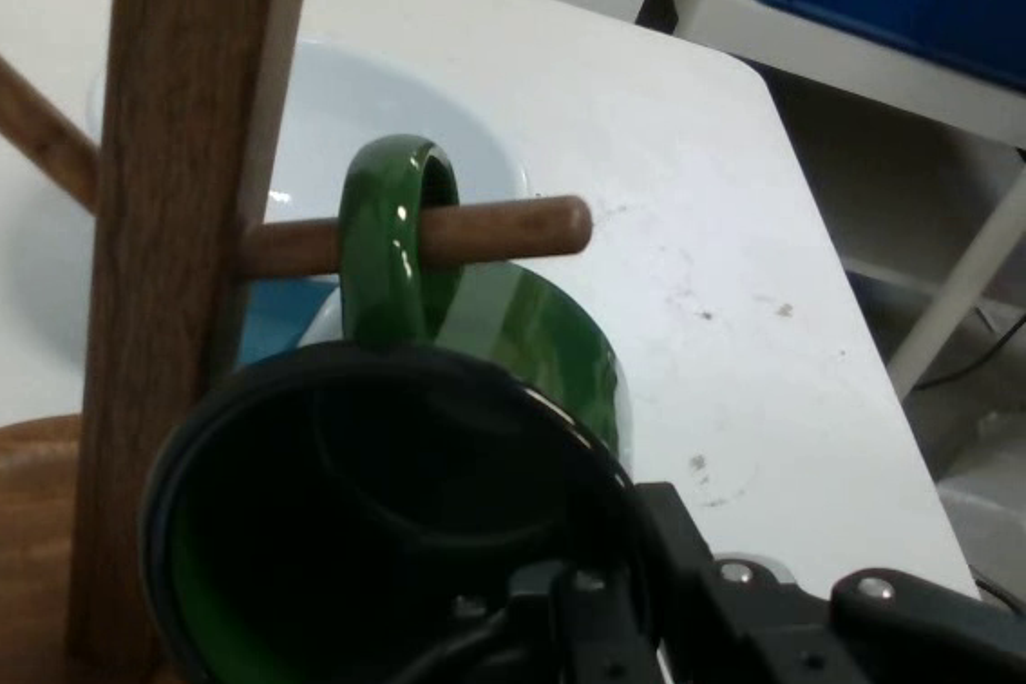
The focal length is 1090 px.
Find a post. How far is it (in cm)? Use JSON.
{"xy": [199, 57], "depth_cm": 18.5}
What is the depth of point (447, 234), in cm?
18.4
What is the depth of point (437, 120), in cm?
42.2
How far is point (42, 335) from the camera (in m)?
0.369
